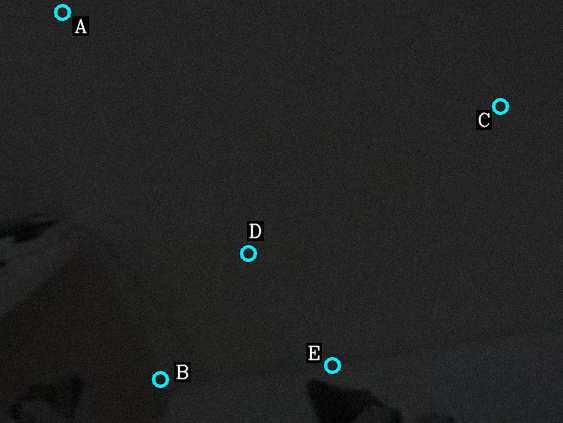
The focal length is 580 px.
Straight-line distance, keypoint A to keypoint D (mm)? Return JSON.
{"value_mm": 332}
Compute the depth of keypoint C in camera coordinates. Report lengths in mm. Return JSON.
{"value_mm": 601}
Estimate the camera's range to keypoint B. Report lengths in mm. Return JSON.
{"value_mm": 679}
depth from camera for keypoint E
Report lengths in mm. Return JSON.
{"value_mm": 650}
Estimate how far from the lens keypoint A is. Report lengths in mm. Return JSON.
{"value_mm": 607}
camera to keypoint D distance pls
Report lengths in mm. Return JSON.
{"value_mm": 644}
